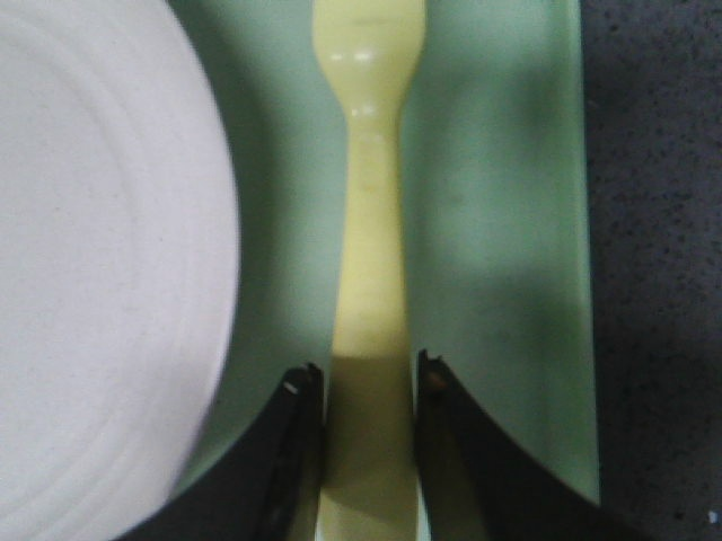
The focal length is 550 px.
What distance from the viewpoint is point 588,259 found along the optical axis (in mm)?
153

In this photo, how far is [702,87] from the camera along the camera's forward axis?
158mm

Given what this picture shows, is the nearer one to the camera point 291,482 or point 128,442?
point 291,482

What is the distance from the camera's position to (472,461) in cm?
7.7

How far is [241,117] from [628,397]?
0.14 meters

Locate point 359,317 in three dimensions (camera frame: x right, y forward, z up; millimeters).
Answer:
(0, 117, -13)

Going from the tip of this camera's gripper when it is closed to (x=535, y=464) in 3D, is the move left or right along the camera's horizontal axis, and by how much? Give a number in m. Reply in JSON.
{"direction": "right", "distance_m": 0.021}

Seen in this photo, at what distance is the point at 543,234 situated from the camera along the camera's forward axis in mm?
156

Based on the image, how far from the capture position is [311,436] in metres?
0.10

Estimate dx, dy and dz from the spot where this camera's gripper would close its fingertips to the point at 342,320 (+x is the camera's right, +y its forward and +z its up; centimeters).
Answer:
(-0.6, 0.2, 1.8)

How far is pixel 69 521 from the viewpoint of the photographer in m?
0.15

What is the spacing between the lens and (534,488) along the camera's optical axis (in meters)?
0.07

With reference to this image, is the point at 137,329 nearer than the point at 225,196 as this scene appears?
No

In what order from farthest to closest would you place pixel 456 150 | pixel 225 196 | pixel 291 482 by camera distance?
pixel 456 150 > pixel 225 196 > pixel 291 482

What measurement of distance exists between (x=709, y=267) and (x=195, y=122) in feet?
0.47

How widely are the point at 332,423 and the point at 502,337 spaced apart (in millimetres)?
64

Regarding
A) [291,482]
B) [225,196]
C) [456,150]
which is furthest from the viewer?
[456,150]

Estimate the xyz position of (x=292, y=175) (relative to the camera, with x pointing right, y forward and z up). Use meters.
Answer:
(-0.019, 0.162, 0.024)

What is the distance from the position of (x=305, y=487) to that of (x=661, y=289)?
116mm

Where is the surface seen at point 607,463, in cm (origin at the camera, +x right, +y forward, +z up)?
(6.8, 15.3, -5.6)

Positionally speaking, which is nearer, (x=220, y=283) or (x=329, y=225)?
(x=220, y=283)

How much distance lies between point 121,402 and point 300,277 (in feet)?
0.20

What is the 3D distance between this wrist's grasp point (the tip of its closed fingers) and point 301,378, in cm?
1.9

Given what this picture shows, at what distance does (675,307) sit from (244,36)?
0.476 feet

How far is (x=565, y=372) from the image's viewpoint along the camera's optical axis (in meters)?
0.15

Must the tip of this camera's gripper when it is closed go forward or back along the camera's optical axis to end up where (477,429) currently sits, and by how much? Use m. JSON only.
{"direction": "back", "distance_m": 0.031}

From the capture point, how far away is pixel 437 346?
15.6cm
